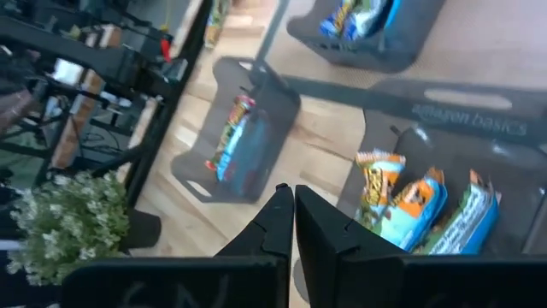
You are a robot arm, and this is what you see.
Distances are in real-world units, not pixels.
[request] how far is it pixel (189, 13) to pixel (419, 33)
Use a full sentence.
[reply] Taking depth into account, pixel (189, 13) and pixel (419, 33) are 64.5 centimeters apart.
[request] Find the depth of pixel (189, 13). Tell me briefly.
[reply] The camera depth at pixel (189, 13) is 75.2 centimeters.
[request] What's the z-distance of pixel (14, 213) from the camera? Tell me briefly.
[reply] Judging by eye, pixel (14, 213) is 40.5 centimeters from the camera.
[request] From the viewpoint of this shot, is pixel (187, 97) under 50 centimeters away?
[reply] Nope
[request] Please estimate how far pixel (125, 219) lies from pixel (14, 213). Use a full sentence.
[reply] Pixel (14, 213) lies at a distance from pixel (125, 219) of about 14.8 centimeters.
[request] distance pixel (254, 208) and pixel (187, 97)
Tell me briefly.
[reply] The 3D distance between pixel (254, 208) and pixel (187, 97) comes to 35.0 centimeters.
